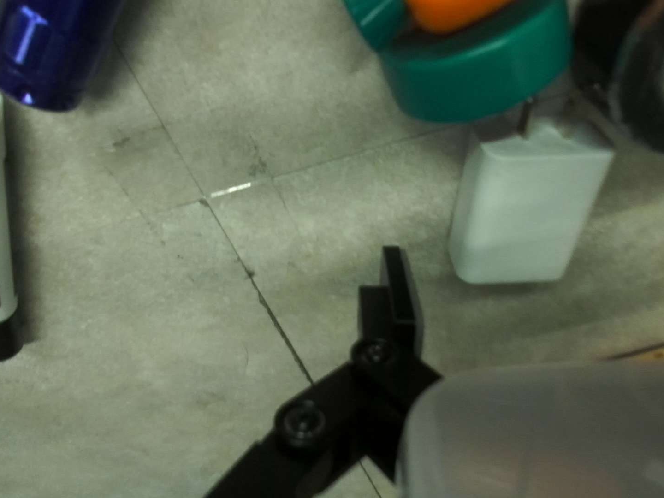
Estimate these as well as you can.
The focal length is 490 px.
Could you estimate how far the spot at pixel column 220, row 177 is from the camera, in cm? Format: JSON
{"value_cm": 17.1}
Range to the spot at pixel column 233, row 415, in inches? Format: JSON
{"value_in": 10.8}
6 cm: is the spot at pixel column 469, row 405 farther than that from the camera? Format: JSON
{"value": true}
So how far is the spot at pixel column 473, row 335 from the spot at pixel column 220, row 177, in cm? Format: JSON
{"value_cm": 14.3}
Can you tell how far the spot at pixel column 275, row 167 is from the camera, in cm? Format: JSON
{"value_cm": 16.9}
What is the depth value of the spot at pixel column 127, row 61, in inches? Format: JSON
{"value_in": 5.6}
